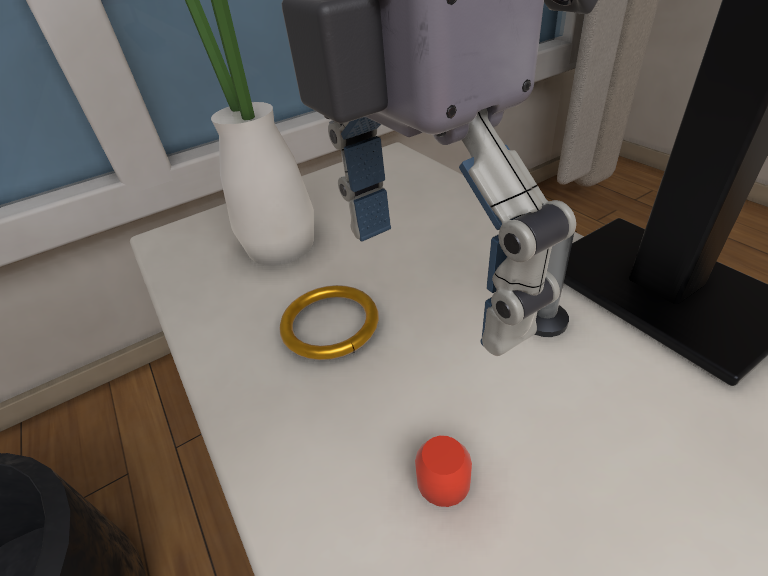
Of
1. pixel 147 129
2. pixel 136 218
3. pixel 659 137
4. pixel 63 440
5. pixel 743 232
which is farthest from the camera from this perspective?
pixel 659 137

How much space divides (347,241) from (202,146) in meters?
0.931

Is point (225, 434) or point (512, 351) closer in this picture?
point (225, 434)

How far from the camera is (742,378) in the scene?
423 millimetres

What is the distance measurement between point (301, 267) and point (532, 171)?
1997 mm

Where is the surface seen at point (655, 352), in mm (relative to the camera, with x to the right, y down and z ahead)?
(282, 67, 467)

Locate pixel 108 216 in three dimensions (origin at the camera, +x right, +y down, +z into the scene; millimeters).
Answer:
(-768, -199, 1252)

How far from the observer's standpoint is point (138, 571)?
1.070 m

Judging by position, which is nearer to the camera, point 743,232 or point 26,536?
point 26,536

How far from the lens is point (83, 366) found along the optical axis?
156.0 cm

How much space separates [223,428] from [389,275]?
0.913 ft

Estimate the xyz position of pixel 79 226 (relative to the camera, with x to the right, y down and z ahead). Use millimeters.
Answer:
(-830, -168, 1226)

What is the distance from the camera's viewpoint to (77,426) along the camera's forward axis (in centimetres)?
148.0

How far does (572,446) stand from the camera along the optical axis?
0.398 meters

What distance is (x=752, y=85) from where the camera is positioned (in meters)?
0.357

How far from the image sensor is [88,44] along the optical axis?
41.06 inches

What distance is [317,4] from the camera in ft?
0.437

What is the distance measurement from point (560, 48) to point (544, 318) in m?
1.802

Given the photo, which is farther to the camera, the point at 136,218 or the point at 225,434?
the point at 136,218

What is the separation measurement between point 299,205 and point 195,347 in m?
0.226

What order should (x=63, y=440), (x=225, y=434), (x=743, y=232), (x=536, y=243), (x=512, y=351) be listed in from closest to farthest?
(x=536, y=243), (x=225, y=434), (x=512, y=351), (x=63, y=440), (x=743, y=232)

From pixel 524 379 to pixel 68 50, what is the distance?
1217 mm

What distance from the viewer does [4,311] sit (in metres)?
1.340
